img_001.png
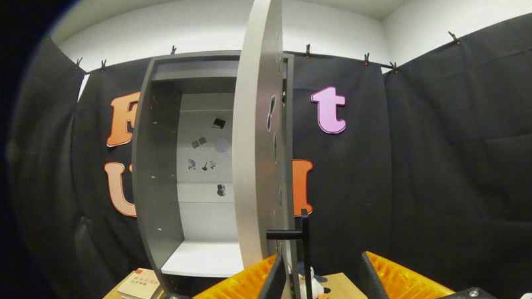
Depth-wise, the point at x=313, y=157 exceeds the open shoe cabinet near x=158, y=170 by 46.9 centimetres.
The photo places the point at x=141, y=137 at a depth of 47.4 centimetres.
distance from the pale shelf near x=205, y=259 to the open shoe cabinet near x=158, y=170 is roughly 31.7 centimetres
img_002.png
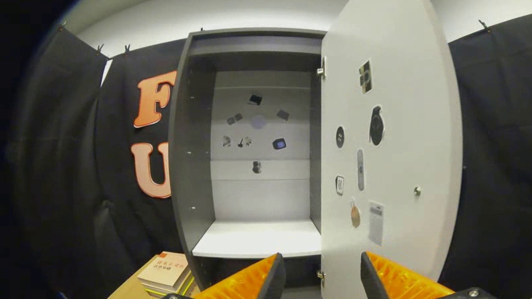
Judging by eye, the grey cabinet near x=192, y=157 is 57.5 centimetres from the camera.
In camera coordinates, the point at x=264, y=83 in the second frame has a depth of 79.7 centimetres.
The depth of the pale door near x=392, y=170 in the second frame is 18.8 centimetres.
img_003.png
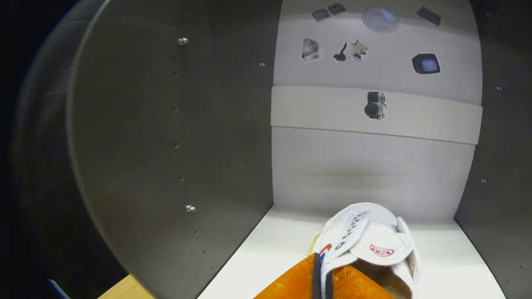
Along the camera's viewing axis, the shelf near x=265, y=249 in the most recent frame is 25.8 centimetres out.
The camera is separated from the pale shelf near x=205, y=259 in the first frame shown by 53.6 centimetres.
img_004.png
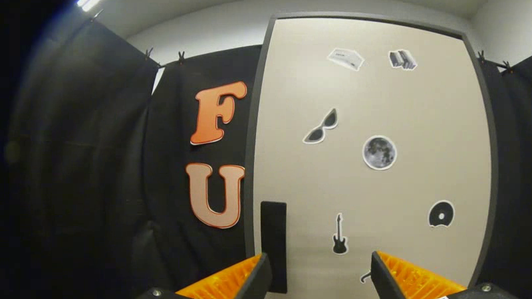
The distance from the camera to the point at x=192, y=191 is 102.0 centimetres.
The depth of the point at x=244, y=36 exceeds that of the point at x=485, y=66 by 68.5 centimetres.
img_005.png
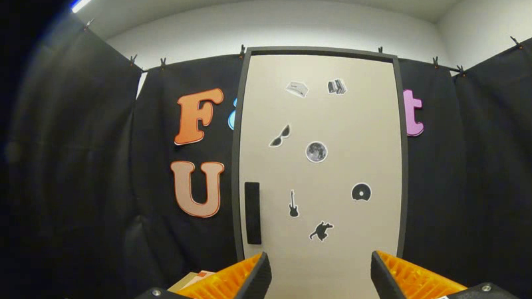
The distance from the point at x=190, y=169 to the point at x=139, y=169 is 40.4 centimetres.
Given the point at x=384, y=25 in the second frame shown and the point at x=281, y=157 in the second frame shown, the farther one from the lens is the point at x=281, y=157 in the second frame shown.
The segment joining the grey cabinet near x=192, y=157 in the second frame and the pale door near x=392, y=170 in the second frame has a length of 50.7 centimetres.
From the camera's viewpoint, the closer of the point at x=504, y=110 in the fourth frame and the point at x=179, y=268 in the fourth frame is the point at x=504, y=110 in the fourth frame.
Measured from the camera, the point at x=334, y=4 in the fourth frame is 134.3 centimetres away.
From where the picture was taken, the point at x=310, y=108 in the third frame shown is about 32.5 centimetres away.
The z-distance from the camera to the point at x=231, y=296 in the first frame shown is 8.8 centimetres.
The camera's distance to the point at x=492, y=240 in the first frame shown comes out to 40.2 centimetres.
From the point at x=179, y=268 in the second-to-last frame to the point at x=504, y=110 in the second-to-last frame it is 193.8 centimetres.
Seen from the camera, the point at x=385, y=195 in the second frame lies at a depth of 19.8 centimetres.
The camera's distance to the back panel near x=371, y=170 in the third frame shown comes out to 30.7 centimetres.
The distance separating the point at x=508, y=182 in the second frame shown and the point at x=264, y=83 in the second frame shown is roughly 108.6 centimetres.
